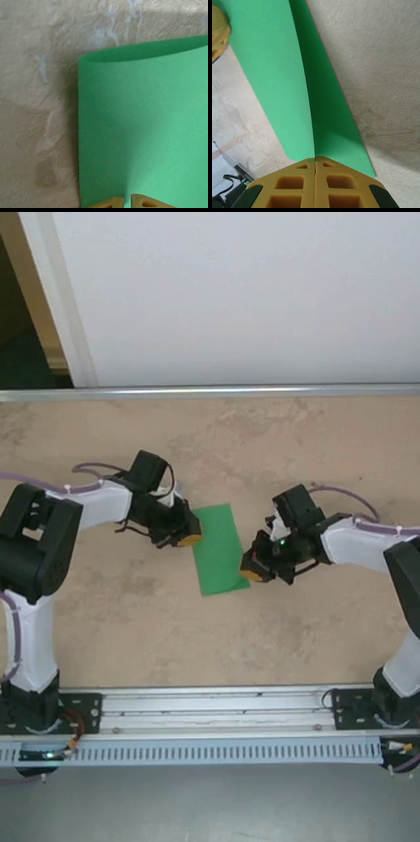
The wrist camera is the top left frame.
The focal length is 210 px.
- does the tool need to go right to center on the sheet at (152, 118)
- yes
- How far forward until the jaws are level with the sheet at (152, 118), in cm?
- about 0.6 cm
